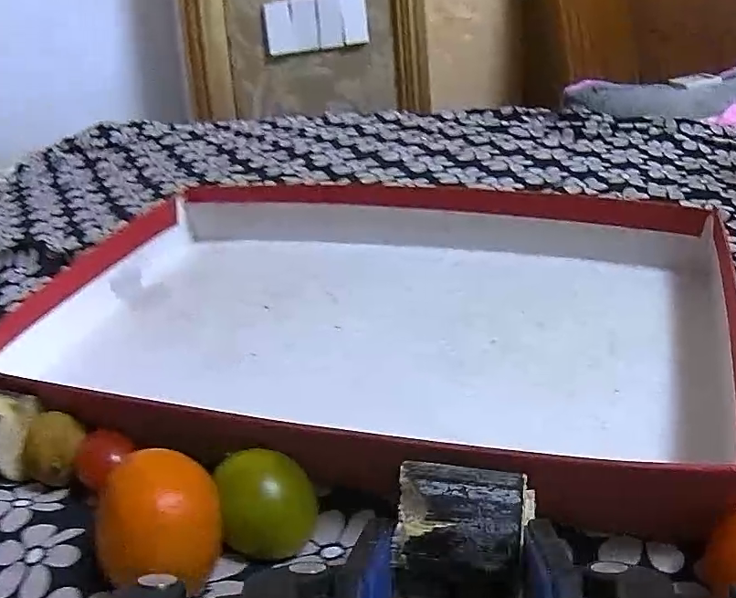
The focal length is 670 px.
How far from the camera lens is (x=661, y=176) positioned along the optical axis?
483 millimetres

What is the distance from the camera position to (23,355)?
308 mm

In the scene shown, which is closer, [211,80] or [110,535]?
[110,535]

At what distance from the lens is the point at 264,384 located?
11.08 inches

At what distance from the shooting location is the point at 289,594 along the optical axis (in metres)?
0.083

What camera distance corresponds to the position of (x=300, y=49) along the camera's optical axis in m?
1.073

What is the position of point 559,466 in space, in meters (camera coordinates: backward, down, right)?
(-0.175, 0.045, 0.051)

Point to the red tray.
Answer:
(733,404)

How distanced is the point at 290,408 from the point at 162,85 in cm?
98.2

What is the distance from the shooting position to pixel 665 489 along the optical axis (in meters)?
0.169

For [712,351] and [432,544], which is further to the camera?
[712,351]

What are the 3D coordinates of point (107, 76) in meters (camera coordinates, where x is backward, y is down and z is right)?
(-1.045, -0.376, -0.440)

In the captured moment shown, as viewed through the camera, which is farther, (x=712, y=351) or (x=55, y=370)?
(x=55, y=370)

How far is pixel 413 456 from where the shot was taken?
0.190 meters

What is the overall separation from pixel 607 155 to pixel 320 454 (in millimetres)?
421

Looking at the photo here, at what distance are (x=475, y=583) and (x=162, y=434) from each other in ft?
0.457

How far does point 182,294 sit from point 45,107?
2.751 ft

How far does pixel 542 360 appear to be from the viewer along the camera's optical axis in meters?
0.271
